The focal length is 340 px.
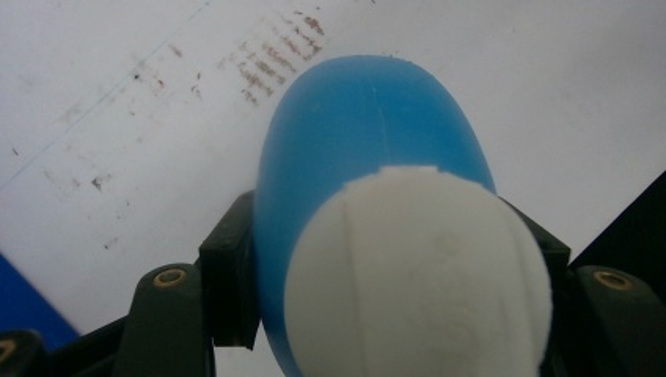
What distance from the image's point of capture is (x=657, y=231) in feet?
0.765

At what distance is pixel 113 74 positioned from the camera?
8.89 inches

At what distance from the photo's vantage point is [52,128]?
0.224m

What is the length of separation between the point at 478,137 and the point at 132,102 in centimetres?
23.4

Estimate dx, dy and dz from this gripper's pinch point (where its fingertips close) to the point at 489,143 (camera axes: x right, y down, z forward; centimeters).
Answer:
(9.7, -3.7, 11.9)

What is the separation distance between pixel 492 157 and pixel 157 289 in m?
0.223

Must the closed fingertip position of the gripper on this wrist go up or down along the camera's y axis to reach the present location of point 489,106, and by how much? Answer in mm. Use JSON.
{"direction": "up", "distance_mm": 63}

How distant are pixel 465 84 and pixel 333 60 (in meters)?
0.092

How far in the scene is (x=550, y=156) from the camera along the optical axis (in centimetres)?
23.3

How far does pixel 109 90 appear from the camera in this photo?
226mm

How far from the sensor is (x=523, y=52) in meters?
0.234

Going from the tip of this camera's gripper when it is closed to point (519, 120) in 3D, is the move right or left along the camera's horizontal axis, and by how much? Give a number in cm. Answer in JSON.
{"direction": "right", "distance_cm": 11.8}

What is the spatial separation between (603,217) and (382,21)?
204 millimetres

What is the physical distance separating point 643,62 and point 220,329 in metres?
0.315

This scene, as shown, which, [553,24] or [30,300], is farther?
[553,24]

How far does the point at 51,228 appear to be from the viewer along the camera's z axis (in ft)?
0.728

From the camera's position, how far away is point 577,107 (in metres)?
0.234

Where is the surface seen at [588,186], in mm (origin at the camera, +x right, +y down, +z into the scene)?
(177, -1, 233)

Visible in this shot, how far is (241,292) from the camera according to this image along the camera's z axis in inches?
2.95

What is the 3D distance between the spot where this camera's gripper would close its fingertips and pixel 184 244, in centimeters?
15.8

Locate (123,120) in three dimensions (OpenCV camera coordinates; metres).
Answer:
(-0.139, -0.045, 0.225)

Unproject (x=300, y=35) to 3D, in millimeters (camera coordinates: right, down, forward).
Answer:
(-21, -104, 230)
